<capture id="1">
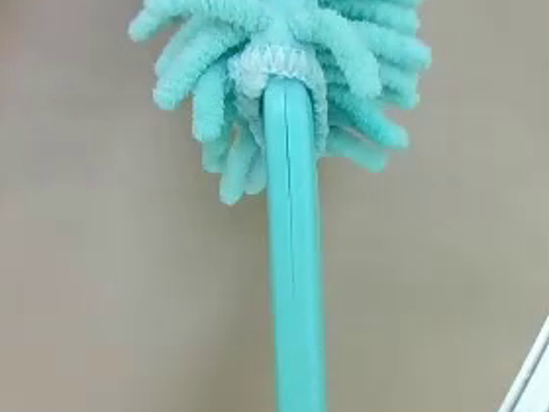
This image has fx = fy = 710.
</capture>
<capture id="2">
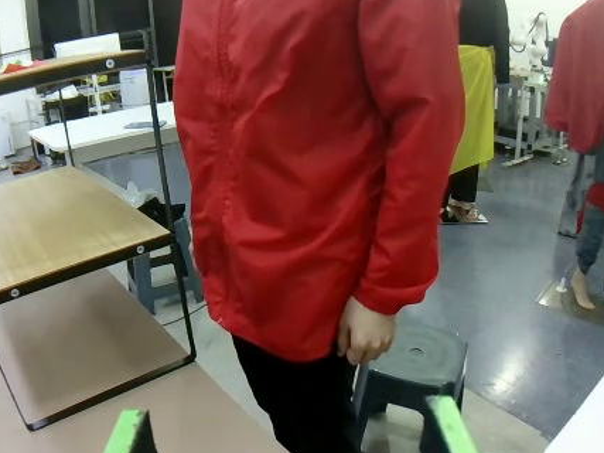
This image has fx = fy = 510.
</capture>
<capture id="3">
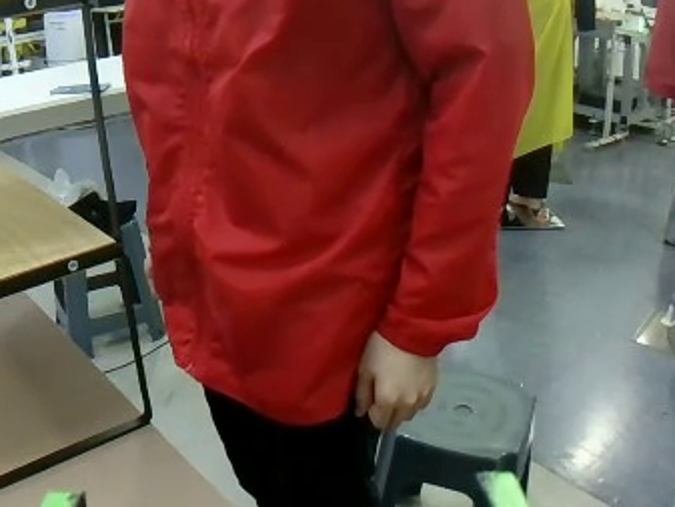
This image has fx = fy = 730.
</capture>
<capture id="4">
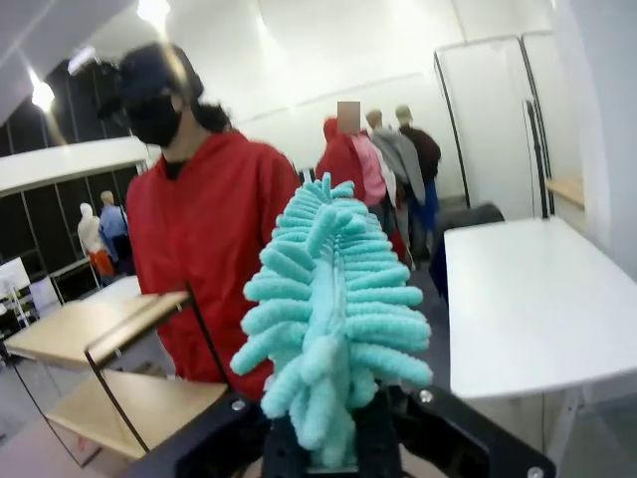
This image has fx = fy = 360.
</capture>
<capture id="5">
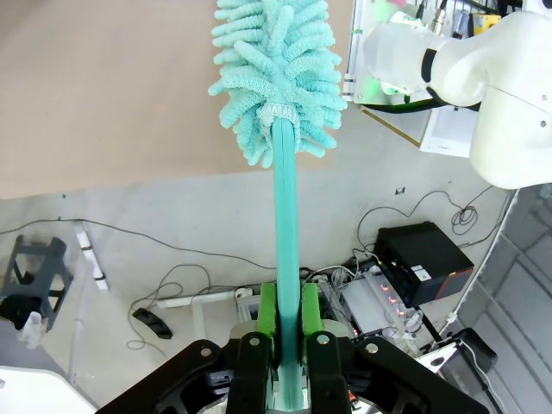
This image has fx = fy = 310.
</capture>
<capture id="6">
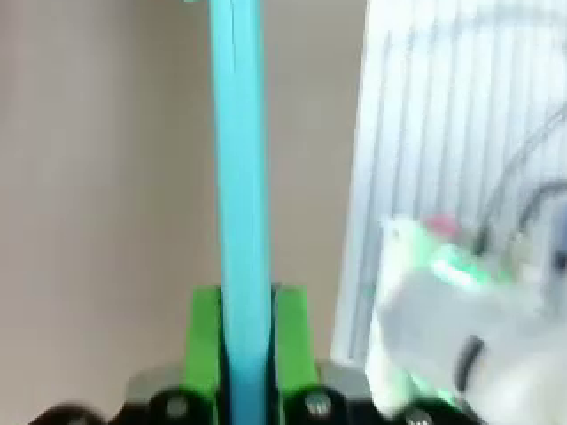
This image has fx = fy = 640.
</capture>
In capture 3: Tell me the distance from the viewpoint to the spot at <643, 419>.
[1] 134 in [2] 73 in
2

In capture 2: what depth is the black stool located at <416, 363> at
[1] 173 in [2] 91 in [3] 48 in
3

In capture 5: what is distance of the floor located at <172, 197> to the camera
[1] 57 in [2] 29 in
1

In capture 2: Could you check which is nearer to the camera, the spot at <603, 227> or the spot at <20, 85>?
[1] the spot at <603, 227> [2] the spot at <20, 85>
2

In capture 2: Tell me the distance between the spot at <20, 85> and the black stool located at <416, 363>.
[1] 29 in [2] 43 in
2

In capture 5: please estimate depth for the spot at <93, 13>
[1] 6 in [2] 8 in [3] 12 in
3

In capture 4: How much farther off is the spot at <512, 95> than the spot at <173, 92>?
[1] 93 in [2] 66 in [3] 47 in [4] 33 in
1

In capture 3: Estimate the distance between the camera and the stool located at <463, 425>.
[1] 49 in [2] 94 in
1

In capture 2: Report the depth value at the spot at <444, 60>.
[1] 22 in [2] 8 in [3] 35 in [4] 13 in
1

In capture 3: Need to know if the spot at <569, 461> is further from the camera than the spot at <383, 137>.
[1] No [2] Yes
2

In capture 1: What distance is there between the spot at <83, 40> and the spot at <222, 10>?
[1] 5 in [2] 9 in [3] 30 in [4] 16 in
2

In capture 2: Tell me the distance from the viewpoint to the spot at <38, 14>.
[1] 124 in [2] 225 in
2

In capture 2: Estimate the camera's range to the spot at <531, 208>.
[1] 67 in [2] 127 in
2

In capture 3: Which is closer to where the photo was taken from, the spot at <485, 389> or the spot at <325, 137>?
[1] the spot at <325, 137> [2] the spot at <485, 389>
1

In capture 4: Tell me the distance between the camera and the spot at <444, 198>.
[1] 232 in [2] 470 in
1

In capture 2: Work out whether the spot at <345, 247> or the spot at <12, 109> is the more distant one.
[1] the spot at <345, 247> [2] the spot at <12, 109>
2

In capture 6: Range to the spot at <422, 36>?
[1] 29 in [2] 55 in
1

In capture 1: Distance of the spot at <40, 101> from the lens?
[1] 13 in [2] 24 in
1

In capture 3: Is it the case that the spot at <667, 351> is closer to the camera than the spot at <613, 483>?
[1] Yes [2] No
2

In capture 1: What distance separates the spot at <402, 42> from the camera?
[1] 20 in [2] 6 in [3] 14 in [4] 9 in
2

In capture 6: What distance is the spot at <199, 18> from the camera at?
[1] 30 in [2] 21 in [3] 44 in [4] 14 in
2

